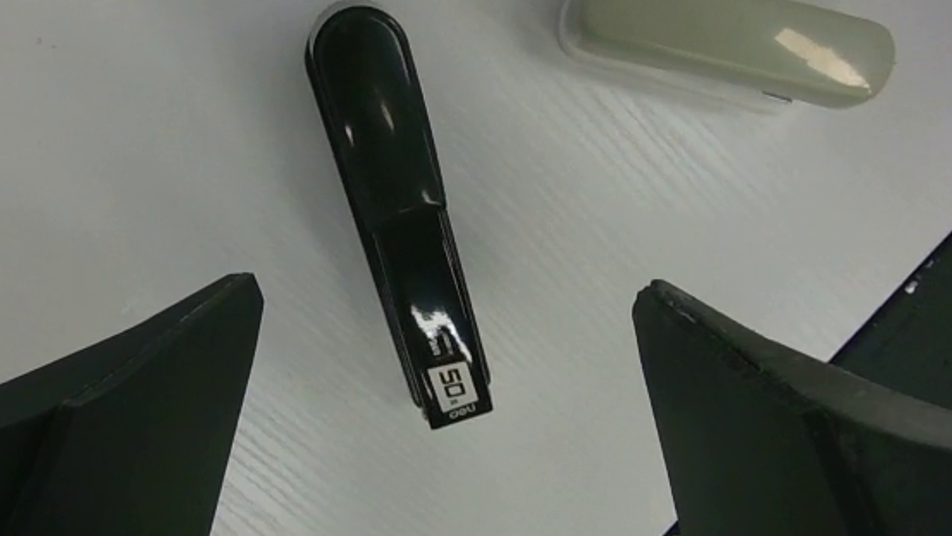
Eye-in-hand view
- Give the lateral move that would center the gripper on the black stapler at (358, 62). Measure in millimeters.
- 24 millimeters to the left.
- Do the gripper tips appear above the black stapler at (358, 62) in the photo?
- Nope.
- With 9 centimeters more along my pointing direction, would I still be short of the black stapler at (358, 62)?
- Nope.
